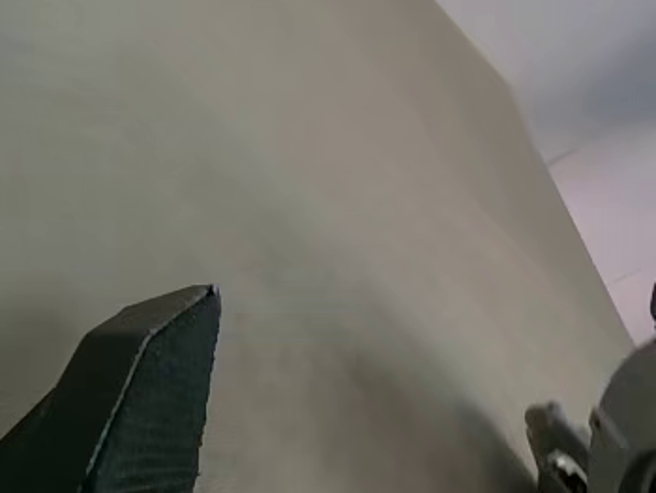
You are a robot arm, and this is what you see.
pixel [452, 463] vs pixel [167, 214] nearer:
pixel [167, 214]
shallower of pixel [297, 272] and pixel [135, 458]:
pixel [135, 458]
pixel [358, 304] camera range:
24.5 centimetres
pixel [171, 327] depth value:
8.6 centimetres
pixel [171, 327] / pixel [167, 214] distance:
10.1 centimetres
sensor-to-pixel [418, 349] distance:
26.6 centimetres
